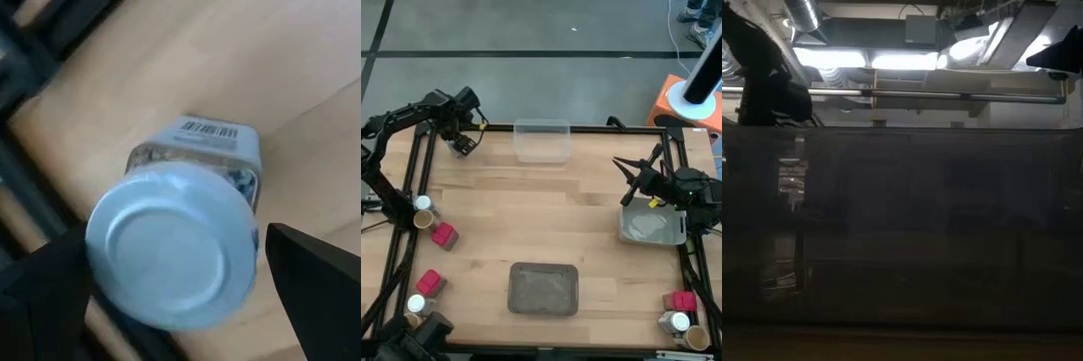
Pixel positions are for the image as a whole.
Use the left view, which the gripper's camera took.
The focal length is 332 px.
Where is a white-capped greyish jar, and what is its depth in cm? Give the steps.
Pixel: (174, 253)
Endpoints: (89, 220), (258, 227)
Size in the image = √((258 − 89)² + (227 − 220)²) = 169 px
Actual size ≈ 4.2 cm
Depth = focal length × actual size / size in the image = 332 × 4.2 / 169 = 8.3 cm
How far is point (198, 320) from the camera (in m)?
0.083
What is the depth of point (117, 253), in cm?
8.4
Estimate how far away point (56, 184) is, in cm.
21.7
